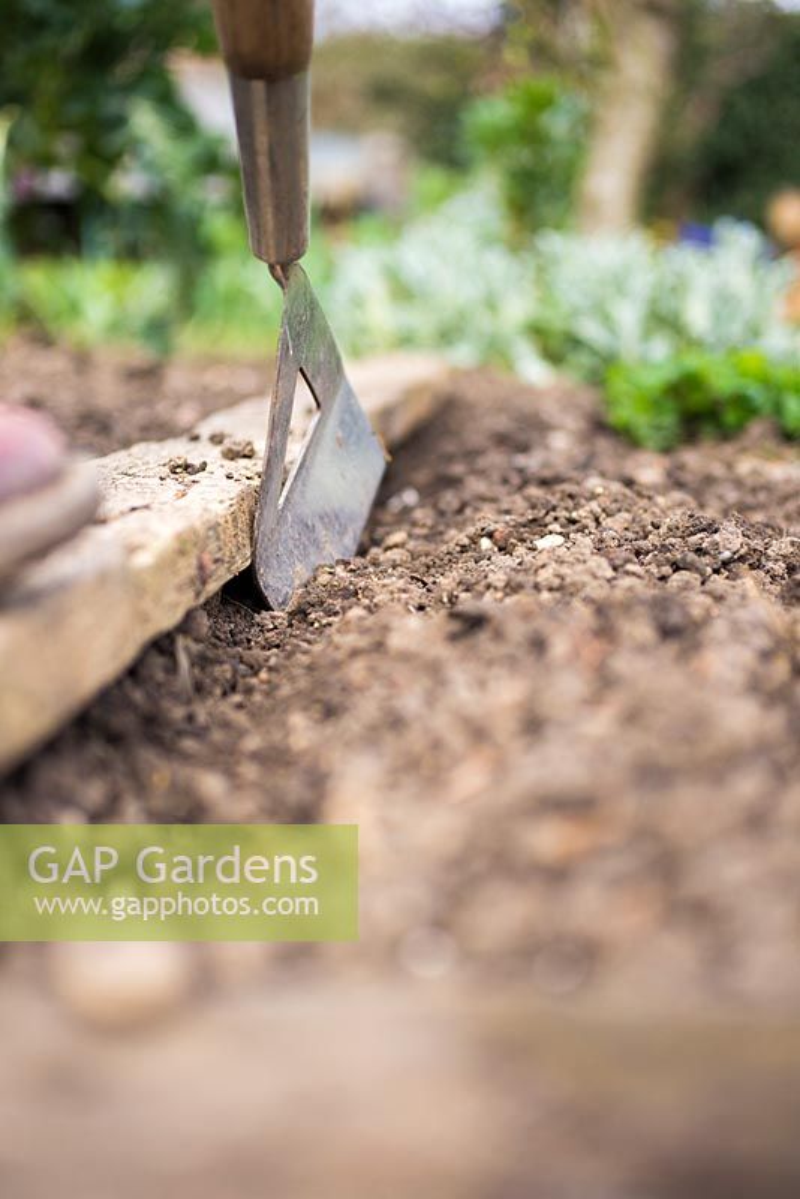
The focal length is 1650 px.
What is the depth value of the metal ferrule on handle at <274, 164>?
about 0.554 m

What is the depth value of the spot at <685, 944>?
about 0.421 m

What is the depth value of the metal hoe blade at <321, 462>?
about 0.651 m

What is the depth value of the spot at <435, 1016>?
about 0.421 m

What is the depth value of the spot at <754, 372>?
about 0.886 m

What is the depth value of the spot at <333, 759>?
about 0.478 m

